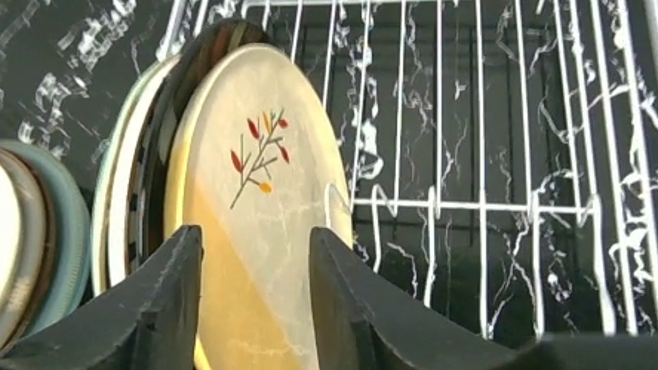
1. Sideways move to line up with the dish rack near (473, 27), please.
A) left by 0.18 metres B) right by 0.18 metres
B
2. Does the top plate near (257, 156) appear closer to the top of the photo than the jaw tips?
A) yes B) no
A
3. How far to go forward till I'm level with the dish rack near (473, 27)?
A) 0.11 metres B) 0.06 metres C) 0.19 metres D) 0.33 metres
D
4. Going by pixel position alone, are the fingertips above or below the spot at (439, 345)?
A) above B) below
A
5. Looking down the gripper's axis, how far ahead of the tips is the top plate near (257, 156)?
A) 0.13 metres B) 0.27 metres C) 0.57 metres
A
